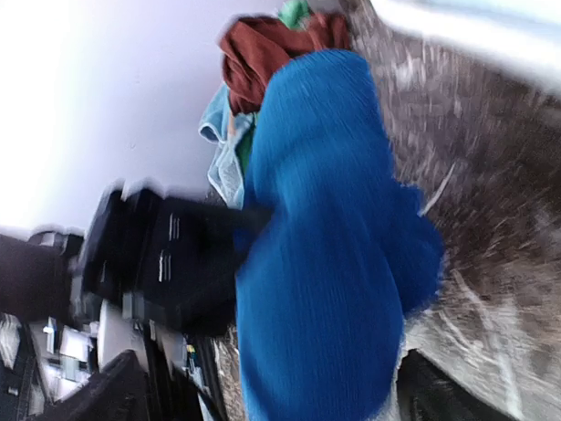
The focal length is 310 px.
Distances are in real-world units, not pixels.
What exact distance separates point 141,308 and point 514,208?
20.6 cm

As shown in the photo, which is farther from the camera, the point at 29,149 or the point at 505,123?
the point at 29,149

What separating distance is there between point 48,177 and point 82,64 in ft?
0.902

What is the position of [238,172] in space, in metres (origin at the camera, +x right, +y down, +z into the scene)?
(-0.064, -0.058, 0.471)

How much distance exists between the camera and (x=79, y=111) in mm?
537

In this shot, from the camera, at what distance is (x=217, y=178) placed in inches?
22.31

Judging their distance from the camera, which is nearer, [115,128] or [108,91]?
[108,91]

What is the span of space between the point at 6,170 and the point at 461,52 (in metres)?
0.847

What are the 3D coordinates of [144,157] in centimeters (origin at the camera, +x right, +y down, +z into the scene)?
(-30.3, -11.9, 64.6)

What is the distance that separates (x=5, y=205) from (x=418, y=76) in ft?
2.878

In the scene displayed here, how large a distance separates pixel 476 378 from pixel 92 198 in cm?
76.9

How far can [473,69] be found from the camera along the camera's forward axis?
181mm

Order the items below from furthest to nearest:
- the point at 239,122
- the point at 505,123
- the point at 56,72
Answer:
the point at 56,72
the point at 239,122
the point at 505,123

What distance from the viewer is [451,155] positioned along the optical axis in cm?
19.2

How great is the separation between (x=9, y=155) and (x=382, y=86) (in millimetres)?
753

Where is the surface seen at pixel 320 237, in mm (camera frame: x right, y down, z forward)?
(14, 9, 107)

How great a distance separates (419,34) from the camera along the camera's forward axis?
9.11 inches

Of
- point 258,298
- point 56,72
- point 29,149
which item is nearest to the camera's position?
point 258,298

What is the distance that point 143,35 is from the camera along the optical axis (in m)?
0.504

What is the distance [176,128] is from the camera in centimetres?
63.6

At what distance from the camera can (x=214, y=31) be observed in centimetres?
54.6

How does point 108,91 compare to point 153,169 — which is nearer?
point 108,91

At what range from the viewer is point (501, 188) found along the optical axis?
0.511ft
